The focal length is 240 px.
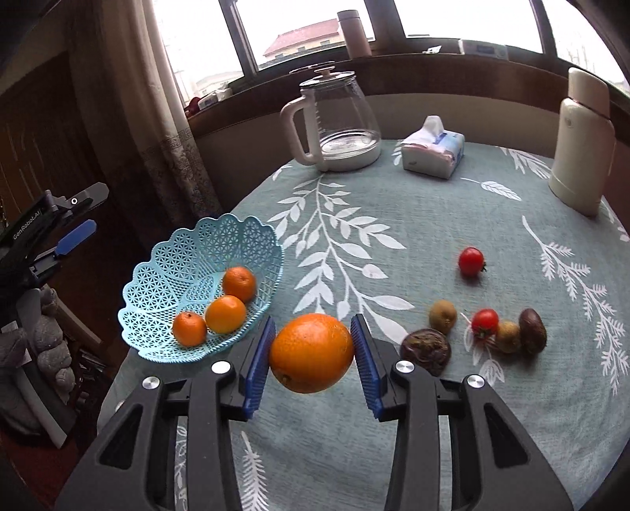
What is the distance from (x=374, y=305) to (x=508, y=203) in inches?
10.33

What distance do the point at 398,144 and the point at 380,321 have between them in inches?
17.00

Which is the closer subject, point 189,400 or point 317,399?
point 189,400

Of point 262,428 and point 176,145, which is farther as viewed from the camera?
point 176,145

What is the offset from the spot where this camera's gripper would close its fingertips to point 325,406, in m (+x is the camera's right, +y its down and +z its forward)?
(0.009, 0.081, 0.040)

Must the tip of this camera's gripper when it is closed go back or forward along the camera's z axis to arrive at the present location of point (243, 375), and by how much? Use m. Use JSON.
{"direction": "back", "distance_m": 0.054}

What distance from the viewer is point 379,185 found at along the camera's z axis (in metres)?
0.37

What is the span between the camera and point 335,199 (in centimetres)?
37.3

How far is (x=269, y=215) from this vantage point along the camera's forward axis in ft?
1.25

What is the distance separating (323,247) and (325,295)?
7.4cm

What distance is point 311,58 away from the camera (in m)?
0.60

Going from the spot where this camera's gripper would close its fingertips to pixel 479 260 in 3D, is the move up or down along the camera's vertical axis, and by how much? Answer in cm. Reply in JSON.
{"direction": "up", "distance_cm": 3.5}

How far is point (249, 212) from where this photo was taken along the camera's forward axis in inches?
15.86

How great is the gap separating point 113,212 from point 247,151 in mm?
1117

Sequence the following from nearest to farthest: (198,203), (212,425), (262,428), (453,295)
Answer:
(212,425) → (262,428) → (453,295) → (198,203)

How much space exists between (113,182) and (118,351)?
3.658 feet

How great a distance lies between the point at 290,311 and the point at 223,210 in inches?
40.75

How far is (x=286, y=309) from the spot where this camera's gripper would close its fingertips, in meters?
0.13

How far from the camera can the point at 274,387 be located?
19.0 cm

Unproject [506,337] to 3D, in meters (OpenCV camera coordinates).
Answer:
(0.159, 0.063, 0.144)

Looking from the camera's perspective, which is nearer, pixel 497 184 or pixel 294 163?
pixel 497 184

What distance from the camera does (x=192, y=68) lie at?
2.456ft

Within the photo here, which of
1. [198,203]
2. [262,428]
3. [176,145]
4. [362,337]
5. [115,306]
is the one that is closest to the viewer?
[362,337]

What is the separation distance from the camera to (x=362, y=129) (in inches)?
16.41

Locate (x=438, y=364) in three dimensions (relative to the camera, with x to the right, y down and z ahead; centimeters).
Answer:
(9.6, 8.0, 15.5)

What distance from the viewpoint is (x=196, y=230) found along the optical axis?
31.8 cm

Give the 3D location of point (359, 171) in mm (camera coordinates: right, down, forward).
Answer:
(88, -168, 437)
